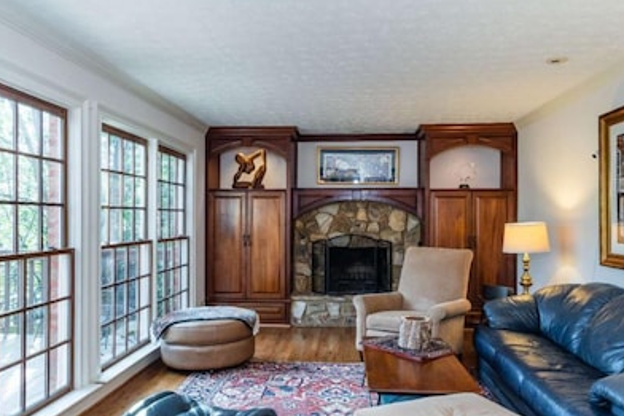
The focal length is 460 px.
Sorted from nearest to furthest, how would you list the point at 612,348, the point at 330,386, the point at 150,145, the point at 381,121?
1. the point at 612,348
2. the point at 330,386
3. the point at 150,145
4. the point at 381,121

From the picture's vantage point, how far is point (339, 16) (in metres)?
2.53

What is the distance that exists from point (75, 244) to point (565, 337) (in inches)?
135

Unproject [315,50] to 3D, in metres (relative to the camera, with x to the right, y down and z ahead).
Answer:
(0.02, -1.03, 3.04)

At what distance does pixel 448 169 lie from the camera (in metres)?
5.76

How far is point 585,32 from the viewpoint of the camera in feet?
9.09

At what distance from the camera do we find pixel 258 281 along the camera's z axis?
565 centimetres

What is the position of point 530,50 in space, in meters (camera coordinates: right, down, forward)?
(1.45, -1.04, 3.04)

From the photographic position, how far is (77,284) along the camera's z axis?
10.3 ft

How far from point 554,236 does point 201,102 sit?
364 centimetres

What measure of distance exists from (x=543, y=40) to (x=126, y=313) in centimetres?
381

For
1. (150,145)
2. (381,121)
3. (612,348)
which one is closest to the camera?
(612,348)

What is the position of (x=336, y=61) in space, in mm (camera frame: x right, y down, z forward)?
(173, -1028, 3246)

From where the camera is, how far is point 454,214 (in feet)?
18.0

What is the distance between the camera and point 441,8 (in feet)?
7.97

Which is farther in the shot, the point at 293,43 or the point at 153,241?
the point at 153,241

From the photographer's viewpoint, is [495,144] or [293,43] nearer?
[293,43]

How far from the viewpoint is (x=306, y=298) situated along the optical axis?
558cm

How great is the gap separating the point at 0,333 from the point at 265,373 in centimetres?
200

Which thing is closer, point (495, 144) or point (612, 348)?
point (612, 348)

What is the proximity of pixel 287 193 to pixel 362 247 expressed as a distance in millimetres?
1225

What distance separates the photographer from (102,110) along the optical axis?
3371 mm

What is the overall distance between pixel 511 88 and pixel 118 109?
3265 mm
